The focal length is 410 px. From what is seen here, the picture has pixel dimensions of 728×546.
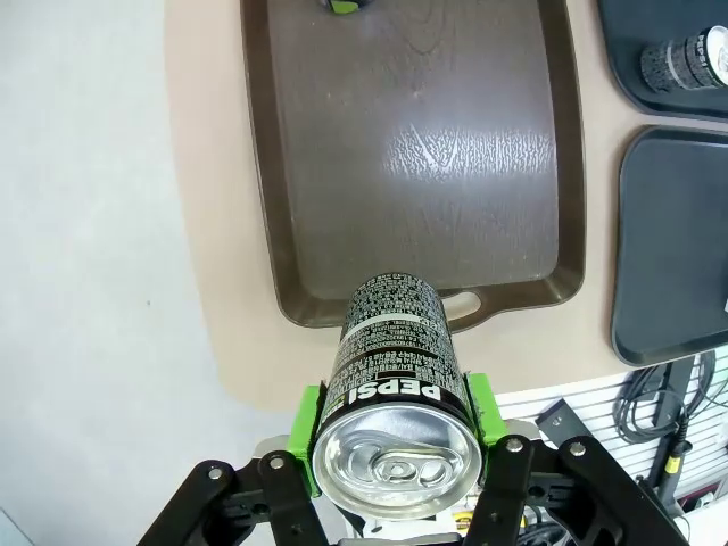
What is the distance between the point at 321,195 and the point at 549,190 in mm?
212

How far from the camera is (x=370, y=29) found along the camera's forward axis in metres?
0.31

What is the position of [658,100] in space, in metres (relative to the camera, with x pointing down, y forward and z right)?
(-0.198, 0.316, 0.293)

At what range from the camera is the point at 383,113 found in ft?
1.09

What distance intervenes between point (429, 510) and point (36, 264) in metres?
1.04

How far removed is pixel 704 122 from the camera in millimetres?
319

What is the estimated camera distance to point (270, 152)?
1.094 feet

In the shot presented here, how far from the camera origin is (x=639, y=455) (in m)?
0.66

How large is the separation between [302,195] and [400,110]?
115 millimetres

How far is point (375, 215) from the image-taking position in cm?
36.3

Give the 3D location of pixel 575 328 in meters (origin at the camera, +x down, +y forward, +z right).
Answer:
(0.037, 0.401, 0.217)

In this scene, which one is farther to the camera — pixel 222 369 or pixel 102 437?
pixel 102 437

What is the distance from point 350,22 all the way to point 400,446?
34.3cm

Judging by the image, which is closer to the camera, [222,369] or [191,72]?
[191,72]

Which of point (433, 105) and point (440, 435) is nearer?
point (440, 435)

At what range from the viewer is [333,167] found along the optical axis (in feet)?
1.15

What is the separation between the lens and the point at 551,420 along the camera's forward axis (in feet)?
1.97

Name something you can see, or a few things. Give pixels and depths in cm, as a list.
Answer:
- brown tray [410,149]: 34.3 cm
